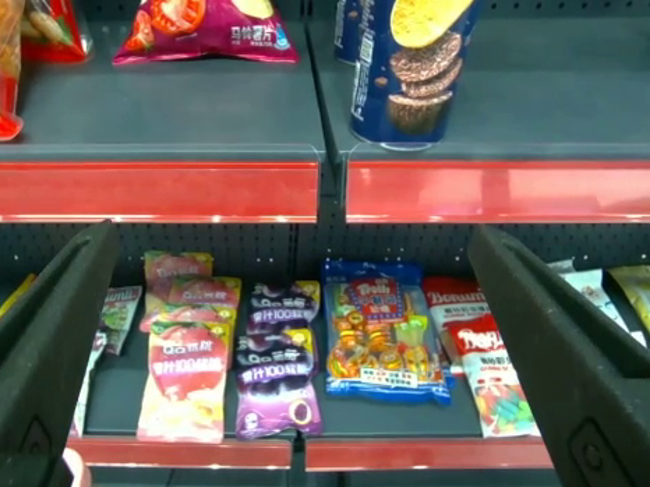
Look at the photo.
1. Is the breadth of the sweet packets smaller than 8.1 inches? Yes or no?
yes
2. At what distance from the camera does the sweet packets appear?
approximately 24.7 inches
